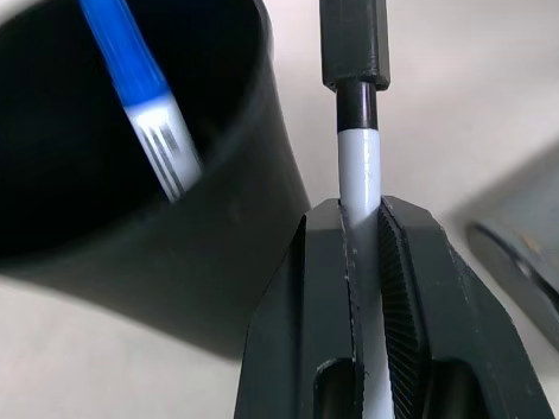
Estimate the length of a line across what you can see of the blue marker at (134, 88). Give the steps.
Real size ≈ 1.3 cm
Opposite edges: (119, 96), (162, 75)
Size in the image = sqrt((162 - 119)^2 + (96 - 75)^2) = 48 px
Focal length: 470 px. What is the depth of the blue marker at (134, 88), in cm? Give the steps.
Depth = focal length * real size / size in the image = 470 * 1.3 / 48 = 12.7 cm
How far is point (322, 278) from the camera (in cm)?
6.7
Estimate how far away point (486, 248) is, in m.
0.169
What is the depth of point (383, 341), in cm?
9.3
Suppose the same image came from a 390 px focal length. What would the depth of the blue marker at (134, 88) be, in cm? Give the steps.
Depth = focal length * real size / size in the image = 390 * 1.3 / 48 = 10.6 cm
